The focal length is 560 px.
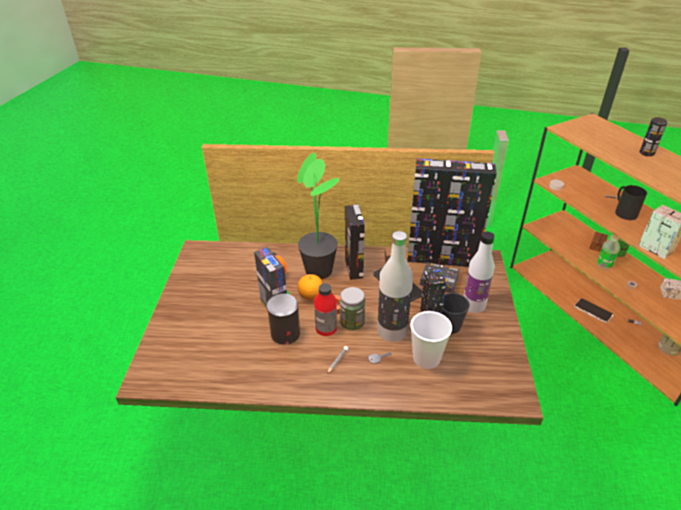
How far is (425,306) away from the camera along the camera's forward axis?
51.47 inches

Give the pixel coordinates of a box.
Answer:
[270, 275]

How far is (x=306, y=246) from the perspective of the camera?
4.943 feet

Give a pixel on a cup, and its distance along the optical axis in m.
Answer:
[455,306], 1.402 m

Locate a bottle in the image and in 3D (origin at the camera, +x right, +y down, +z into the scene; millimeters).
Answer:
(395, 293), at (125, 86, 1267)

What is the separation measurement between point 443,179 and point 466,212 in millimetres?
118

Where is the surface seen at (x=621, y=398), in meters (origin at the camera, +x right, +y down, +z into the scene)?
(1.058, 0.542, 2.110)

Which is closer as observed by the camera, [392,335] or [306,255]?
[392,335]

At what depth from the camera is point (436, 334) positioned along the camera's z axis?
4.323ft

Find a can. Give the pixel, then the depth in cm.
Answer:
(283, 318), 130.3 cm

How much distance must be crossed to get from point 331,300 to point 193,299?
0.408m

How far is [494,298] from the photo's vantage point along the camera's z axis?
1.487 meters

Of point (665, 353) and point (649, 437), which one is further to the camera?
point (665, 353)

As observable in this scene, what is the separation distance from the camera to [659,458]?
192.1 centimetres

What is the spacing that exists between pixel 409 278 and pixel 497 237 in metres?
1.744

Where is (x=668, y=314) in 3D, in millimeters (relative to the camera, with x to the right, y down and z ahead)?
(1226, 223, 2098)

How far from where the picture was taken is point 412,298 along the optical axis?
1477 mm

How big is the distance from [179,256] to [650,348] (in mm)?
1896

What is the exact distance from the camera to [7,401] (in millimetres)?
2117

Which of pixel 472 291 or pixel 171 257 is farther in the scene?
pixel 171 257

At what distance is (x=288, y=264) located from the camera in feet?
5.249
